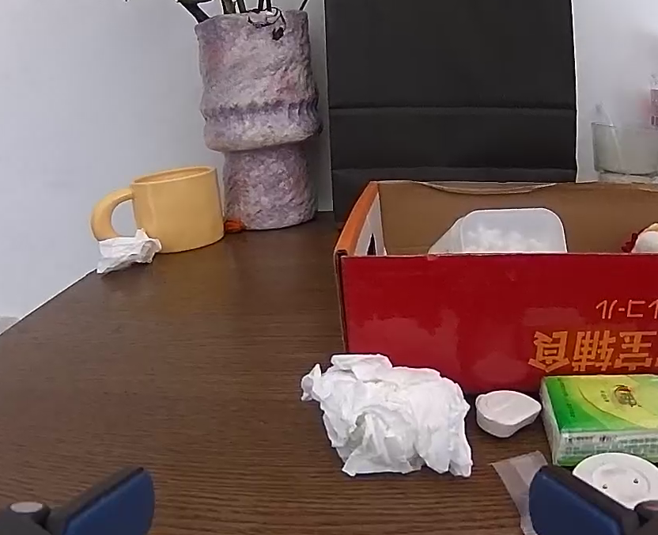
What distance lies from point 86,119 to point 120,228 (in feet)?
0.713

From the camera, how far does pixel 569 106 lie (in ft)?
1.789

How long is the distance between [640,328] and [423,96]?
15.43 inches

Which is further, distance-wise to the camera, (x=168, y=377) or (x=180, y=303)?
(x=180, y=303)

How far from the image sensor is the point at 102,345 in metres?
0.388

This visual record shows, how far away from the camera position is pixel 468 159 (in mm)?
587

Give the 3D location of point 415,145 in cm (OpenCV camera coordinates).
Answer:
(8.8, -12.7, 59.5)

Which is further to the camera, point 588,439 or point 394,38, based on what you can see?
point 394,38

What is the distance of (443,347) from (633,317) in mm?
91

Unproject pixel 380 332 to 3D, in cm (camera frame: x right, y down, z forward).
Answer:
(2.4, 2.9, 26.7)

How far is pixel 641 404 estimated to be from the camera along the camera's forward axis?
22.4 centimetres

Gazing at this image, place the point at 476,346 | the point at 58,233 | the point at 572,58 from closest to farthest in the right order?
1. the point at 476,346
2. the point at 572,58
3. the point at 58,233

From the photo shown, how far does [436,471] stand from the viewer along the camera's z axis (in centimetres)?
23.0

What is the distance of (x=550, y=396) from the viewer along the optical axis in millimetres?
242

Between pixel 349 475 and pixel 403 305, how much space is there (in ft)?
0.256

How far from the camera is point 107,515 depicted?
0.106m

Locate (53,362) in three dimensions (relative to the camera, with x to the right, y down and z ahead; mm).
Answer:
(-189, 61, 369)

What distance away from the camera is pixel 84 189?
32.05 inches

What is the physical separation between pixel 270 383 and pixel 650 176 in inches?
19.79

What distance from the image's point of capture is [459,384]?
27.0cm

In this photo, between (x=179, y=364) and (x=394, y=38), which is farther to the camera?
(x=394, y=38)

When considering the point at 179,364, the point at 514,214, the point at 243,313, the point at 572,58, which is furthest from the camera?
the point at 572,58

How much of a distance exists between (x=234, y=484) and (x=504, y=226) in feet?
0.662
